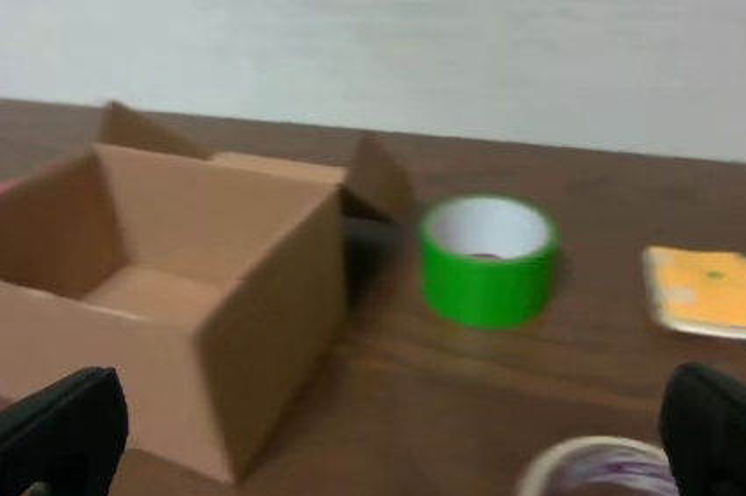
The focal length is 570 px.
1. On which side of the green tape roll, right or left as the camera sees it, should a brace go so it doesn't tip when the gripper pulls it sideways?
left
2. Would you need to add to the green tape roll's x-coordinate to reach the centre's x?
no
3. If you cut the photo in half but wanted to keep the part of the box seen at (144, 263), which half would you throw away, left or right?
right
4. If only the right half of the picture were blacked out, would the box seen at (144, 263) be mostly blacked out too?
no
